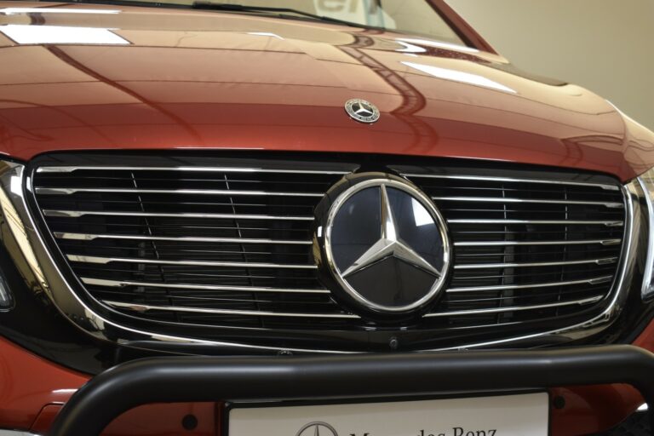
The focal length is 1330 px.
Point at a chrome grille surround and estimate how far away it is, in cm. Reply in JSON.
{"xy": [347, 317], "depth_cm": 213.1}
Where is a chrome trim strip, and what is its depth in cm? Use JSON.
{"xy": [180, 169], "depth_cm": 206.5}
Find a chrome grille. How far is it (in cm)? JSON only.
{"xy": [271, 261], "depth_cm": 211.9}
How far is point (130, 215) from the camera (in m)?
2.055
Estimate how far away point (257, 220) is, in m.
2.106
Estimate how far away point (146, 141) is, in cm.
205.0
